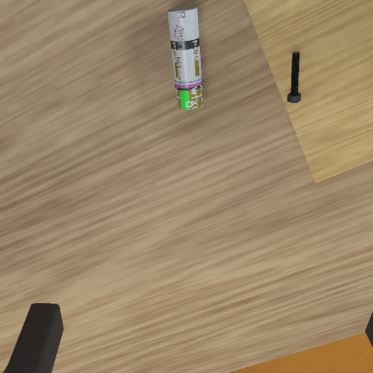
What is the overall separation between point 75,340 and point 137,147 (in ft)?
0.876

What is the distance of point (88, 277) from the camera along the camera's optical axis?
0.426 meters

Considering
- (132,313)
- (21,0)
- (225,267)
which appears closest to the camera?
(21,0)

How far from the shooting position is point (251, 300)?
1.454 feet

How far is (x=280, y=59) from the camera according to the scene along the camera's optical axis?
310mm

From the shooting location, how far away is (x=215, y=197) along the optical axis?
37.5 cm

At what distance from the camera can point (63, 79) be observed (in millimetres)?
318

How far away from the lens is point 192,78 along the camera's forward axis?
0.976 ft

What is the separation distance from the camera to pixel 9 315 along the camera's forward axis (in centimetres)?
45.6

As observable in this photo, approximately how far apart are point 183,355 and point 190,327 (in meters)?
0.050

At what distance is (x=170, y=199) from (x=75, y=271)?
0.135 metres

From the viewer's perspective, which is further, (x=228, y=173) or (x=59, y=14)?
(x=228, y=173)

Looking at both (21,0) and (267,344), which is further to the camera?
(267,344)

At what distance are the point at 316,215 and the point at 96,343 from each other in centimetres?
29.6

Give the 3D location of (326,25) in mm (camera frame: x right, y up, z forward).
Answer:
(102, 117, 298)

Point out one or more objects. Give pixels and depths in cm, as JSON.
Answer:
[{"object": "bolt", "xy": [294, 79], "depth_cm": 31.1}, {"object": "battery", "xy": [186, 56], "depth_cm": 28.9}]

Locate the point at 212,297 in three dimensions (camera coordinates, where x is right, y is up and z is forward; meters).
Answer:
(0.028, -0.121, 0.441)

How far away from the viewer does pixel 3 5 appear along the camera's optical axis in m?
0.290
